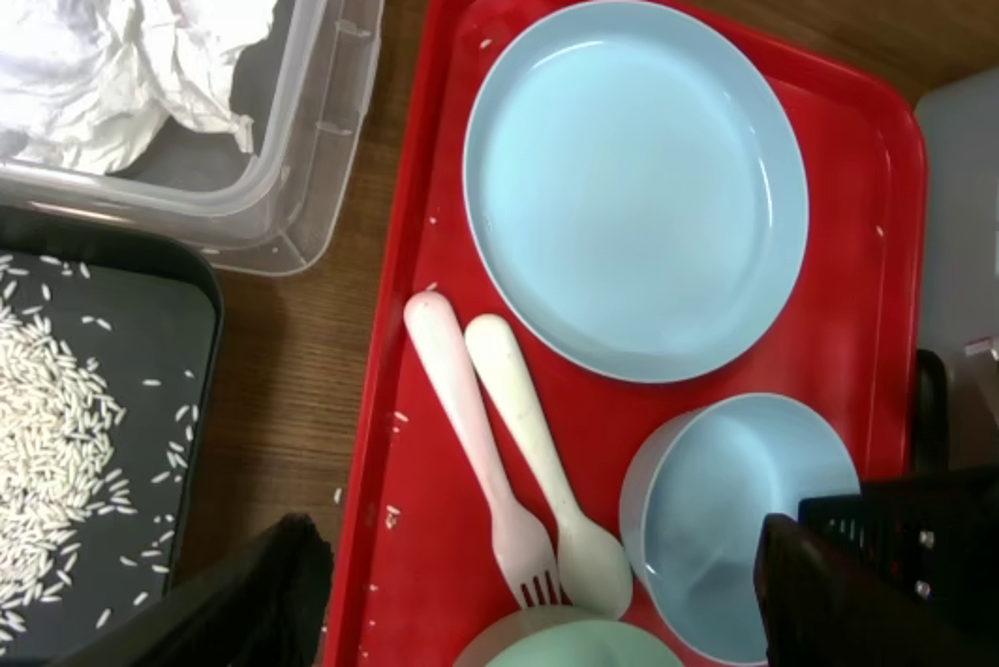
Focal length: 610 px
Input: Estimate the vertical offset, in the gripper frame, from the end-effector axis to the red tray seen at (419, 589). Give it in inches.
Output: 5.7 inches down
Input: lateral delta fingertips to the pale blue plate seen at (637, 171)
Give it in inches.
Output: 1.9 inches right
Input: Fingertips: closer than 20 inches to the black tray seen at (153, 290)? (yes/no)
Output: yes
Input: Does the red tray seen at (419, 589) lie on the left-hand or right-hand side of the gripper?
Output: left
